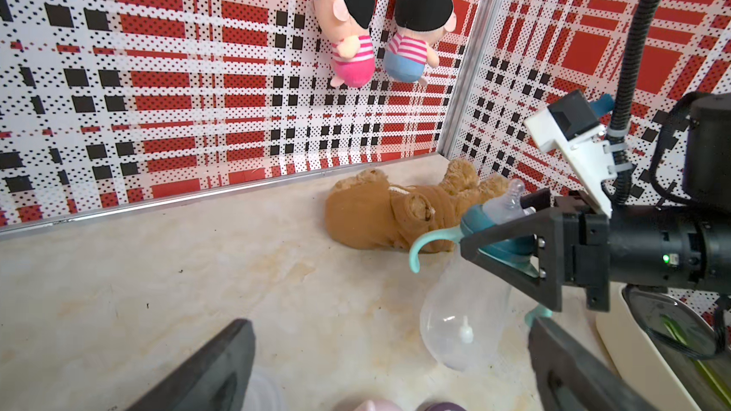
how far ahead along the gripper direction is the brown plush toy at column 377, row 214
29 centimeters from the fingertips.

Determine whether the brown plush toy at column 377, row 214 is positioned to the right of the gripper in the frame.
no

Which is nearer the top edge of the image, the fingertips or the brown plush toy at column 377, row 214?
The brown plush toy at column 377, row 214 is closer to the top edge than the fingertips.

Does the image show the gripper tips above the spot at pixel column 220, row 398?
Yes.

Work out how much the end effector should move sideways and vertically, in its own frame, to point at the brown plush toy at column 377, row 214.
The gripper should go 2 centimeters left and 16 centimeters down.

